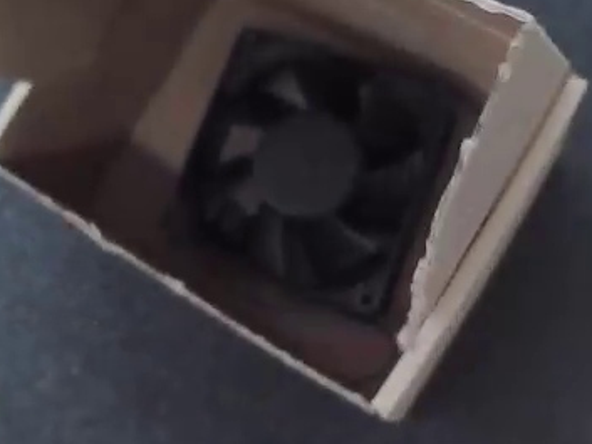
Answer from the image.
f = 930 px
> How far off is point x=322, y=413 from whoever took this picture?
The depth of point x=322, y=413 is 14.5 in.
> How far off is point x=510, y=297 from whoever took this picture?
The depth of point x=510, y=297 is 14.3 in.
> How far off is point x=181, y=222 from whoever took this picture?
The depth of point x=181, y=222 is 14.5 in.
> How far off is point x=361, y=300 from whoever took this picture?
The depth of point x=361, y=300 is 14.1 in.
